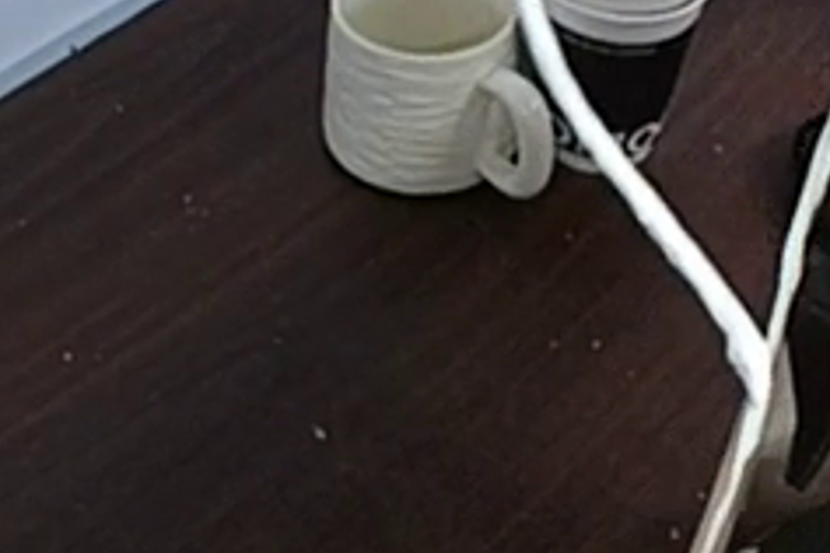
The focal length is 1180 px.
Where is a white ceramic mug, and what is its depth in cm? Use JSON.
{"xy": [432, 110], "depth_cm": 53.4}
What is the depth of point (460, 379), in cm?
50.4
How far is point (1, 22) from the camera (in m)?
0.663
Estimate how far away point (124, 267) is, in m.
0.556
